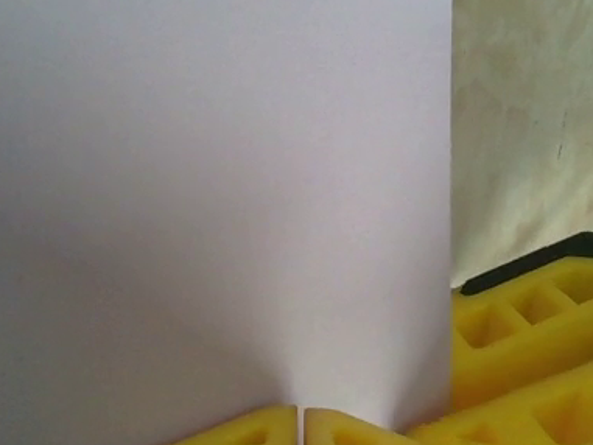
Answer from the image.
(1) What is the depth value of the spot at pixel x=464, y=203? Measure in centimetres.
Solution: 20.2cm, roughly.
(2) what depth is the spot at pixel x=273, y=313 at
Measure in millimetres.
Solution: I'd estimate 98mm.
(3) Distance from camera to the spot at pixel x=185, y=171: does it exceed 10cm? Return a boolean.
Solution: False
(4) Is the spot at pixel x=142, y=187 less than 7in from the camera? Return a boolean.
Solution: True
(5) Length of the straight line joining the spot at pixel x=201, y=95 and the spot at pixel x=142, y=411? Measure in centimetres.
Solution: Around 4.6cm, point to point.
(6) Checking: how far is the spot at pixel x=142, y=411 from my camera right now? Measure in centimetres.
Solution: Around 8.7cm.
